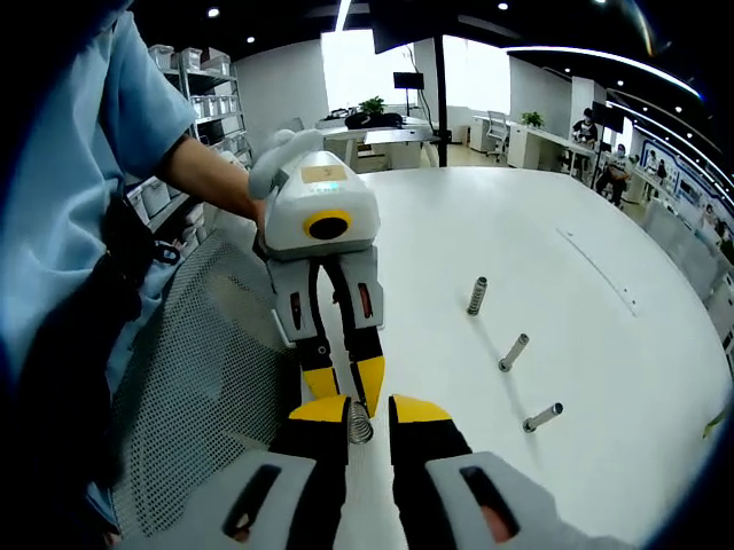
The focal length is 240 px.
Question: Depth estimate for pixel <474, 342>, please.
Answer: 26.9 cm.

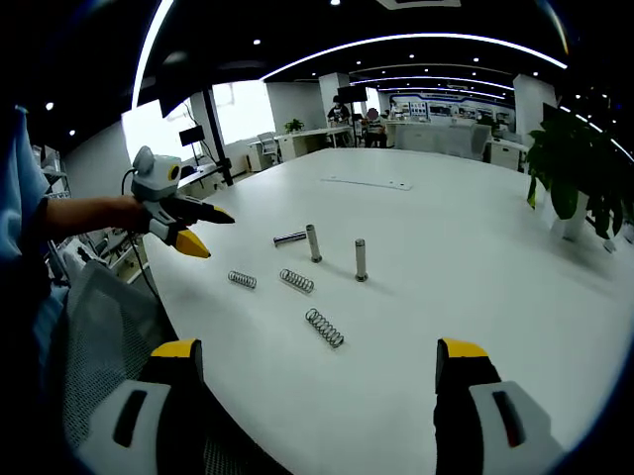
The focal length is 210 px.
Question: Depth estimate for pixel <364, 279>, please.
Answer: 26.6 cm.

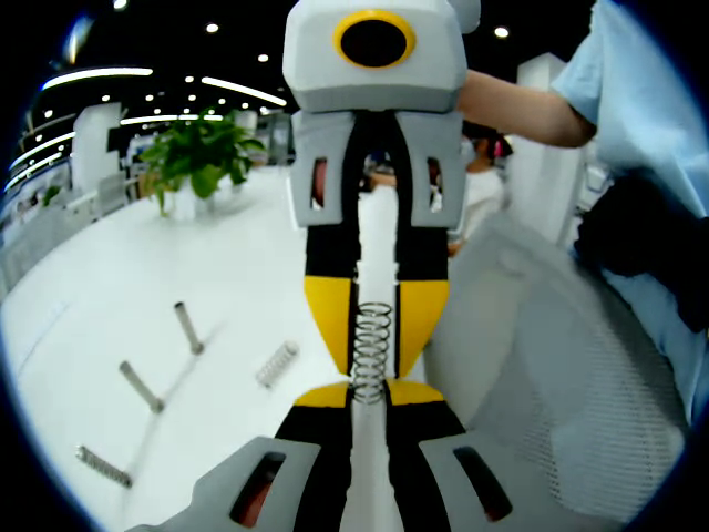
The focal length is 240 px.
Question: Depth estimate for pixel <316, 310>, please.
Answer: 9.9 cm.

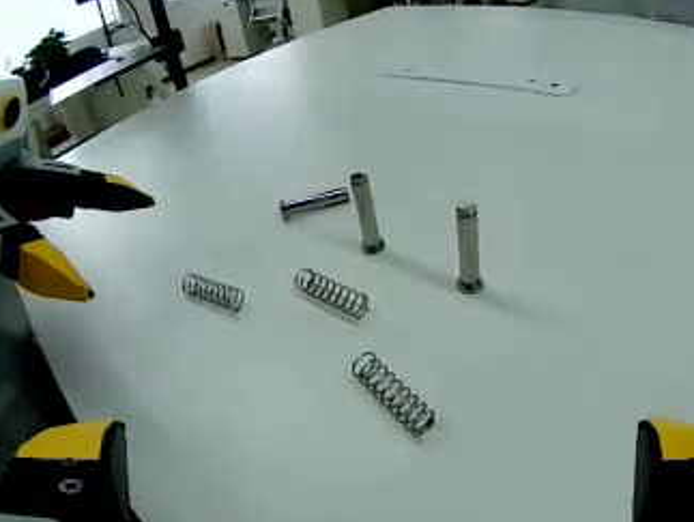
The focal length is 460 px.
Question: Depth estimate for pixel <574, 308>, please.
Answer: 23.7 cm.

